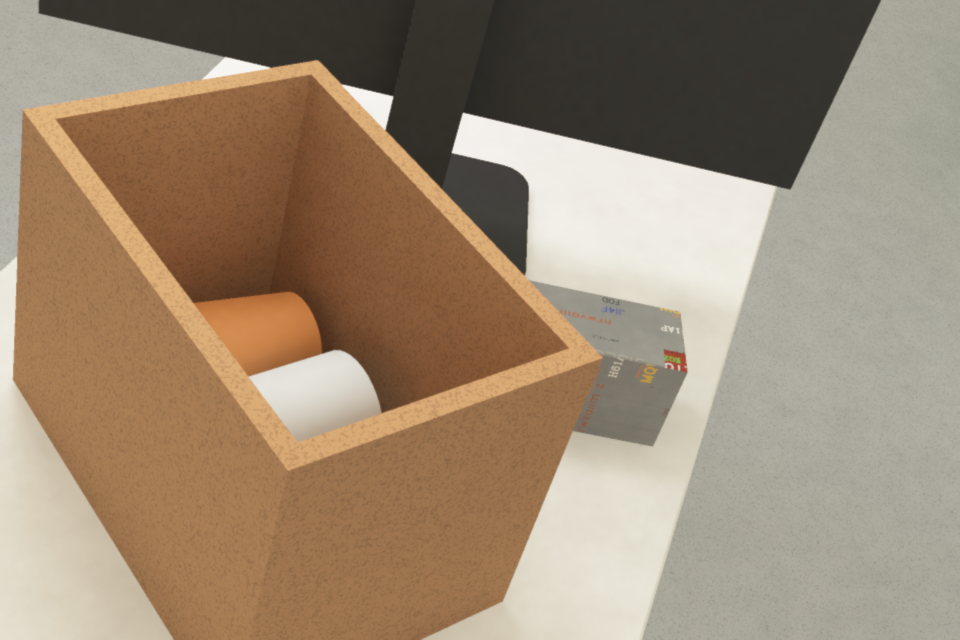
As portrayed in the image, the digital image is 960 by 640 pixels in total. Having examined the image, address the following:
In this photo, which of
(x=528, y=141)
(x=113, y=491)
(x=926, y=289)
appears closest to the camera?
(x=113, y=491)

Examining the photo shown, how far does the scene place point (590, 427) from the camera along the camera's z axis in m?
1.041

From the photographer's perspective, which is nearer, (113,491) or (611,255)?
(113,491)

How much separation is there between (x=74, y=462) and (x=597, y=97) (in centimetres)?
49.2

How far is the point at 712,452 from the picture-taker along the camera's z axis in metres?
2.303

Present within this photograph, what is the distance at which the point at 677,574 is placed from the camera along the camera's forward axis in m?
2.088

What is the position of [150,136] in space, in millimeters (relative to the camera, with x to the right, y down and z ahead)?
(-201, -112, 863)

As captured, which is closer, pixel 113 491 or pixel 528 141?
pixel 113 491

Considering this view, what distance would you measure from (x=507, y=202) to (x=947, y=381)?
1.625 m

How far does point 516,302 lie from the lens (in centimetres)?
79.8

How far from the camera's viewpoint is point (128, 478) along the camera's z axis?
82.4 centimetres

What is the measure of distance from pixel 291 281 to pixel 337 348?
0.214ft

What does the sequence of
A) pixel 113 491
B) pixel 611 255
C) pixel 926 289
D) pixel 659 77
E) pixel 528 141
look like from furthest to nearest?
pixel 926 289 > pixel 528 141 > pixel 611 255 > pixel 659 77 > pixel 113 491

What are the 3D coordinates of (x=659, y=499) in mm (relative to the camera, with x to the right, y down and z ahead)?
(129, 129, 1014)

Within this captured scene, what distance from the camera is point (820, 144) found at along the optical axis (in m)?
3.136

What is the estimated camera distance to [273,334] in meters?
0.933

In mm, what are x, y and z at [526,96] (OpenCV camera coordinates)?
(37, -177, 1117)

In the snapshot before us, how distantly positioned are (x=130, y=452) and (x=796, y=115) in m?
0.595

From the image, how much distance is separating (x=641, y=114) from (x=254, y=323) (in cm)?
37.7

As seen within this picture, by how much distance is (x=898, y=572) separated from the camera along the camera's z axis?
2.202m

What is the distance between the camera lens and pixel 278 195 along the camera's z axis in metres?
0.968

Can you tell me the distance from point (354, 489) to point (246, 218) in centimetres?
31.7
